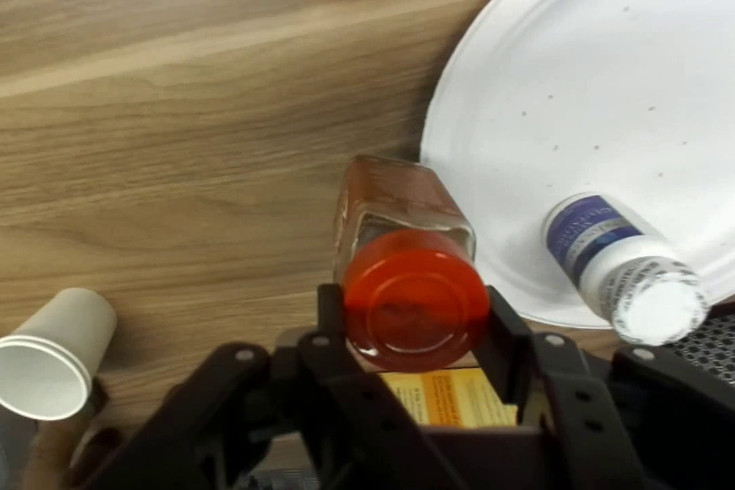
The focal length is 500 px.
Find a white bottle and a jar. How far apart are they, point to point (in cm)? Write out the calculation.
White bottle: pixel (637, 284), depth: about 21.9 cm
Jar: pixel (404, 235), depth: about 14.9 cm
Gap across the image: about 11.6 cm
Depth gap = 21.9 - 14.9 = 7.0 cm
Straight-line distance = sqrt(gap across the image^2 + depth gap^2) = sqrt(11.6^2 + 7.0^2) = 13.5 cm
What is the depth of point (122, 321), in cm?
34.9
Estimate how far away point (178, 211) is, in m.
0.304
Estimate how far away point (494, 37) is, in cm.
23.2
